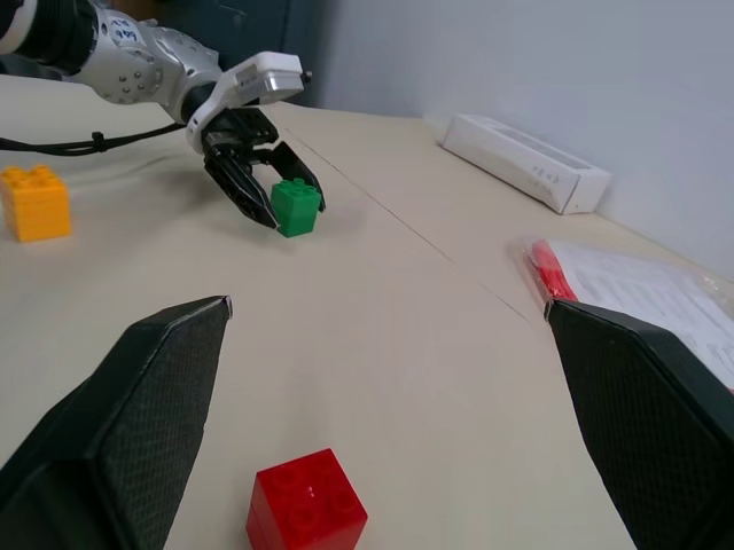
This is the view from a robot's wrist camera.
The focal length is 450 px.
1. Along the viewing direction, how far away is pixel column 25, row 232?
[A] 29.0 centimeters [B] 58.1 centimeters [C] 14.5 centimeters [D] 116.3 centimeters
A
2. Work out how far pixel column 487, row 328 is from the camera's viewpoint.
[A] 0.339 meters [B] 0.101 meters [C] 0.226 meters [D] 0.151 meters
A
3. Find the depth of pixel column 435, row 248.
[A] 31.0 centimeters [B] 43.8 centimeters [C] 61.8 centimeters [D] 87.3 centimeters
B
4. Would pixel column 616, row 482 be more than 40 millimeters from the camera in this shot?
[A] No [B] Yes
B
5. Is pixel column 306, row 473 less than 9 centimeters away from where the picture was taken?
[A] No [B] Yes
A
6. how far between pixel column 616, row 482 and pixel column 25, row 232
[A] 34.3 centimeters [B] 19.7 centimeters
A
